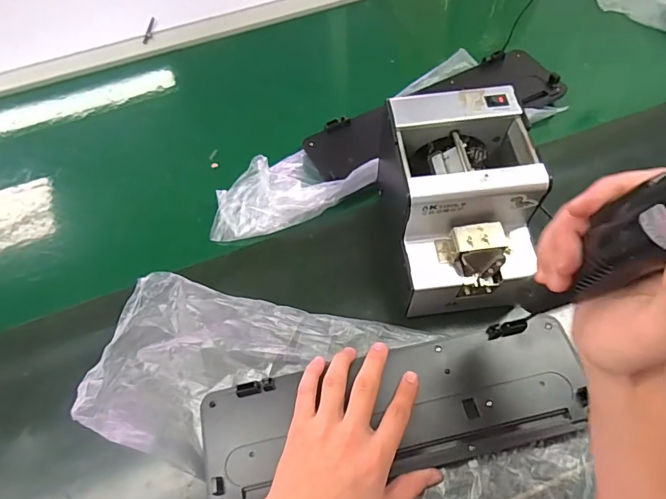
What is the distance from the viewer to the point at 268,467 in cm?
41.4

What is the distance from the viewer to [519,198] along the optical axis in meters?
0.408

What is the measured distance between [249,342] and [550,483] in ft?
1.011

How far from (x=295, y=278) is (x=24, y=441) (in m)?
0.302

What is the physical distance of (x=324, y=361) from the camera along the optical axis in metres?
0.447

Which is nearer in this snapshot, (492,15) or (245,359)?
(245,359)

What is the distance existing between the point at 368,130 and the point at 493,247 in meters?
0.261

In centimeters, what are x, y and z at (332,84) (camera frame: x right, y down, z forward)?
(-0.2, -47.0, 129.6)

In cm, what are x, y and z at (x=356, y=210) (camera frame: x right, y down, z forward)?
(2.9, -4.6, 54.7)

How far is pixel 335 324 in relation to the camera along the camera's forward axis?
0.479m

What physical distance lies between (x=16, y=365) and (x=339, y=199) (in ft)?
1.268

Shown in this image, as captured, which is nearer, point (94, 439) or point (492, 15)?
point (94, 439)

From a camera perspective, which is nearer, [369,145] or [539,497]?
[539,497]

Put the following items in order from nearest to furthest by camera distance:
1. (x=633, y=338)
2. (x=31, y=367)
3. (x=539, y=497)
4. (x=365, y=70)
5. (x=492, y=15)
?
(x=633, y=338)
(x=539, y=497)
(x=31, y=367)
(x=492, y=15)
(x=365, y=70)

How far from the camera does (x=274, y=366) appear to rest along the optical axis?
0.464 m

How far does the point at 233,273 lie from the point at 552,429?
35.6 cm

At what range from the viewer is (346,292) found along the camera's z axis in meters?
0.517

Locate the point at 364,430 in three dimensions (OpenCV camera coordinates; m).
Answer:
(0.027, 0.155, 0.389)

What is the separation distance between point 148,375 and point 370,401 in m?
0.222

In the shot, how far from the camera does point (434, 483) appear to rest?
0.406 meters

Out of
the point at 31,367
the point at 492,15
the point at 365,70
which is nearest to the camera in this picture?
the point at 31,367

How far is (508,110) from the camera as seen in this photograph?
1.425ft

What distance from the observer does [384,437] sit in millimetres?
383
